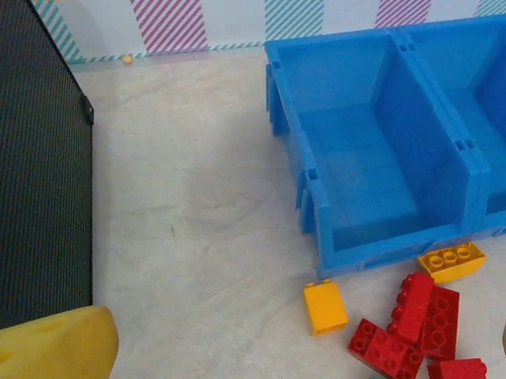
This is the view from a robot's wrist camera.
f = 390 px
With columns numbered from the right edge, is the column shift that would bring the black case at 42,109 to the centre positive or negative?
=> negative
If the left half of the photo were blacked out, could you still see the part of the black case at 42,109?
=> no
